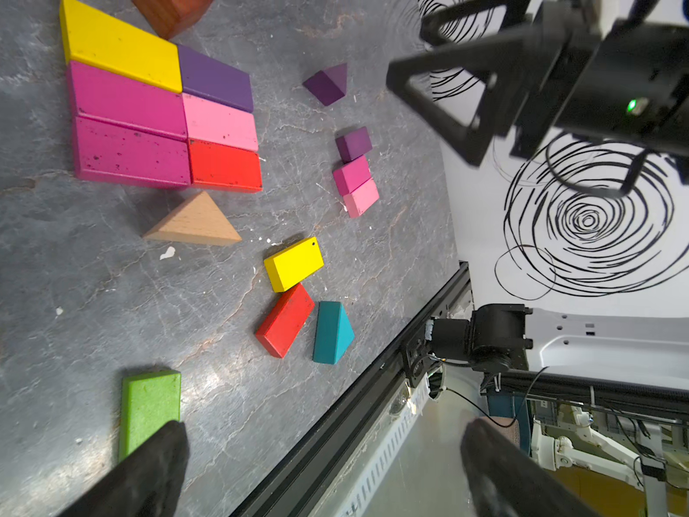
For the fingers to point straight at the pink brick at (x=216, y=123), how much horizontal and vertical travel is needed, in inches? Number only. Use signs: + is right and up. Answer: [-3.1, +3.1]
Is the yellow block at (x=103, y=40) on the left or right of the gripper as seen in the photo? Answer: left
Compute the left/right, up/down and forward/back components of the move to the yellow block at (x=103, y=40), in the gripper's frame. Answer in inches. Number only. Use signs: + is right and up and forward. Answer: [-5.0, +4.7, +5.6]
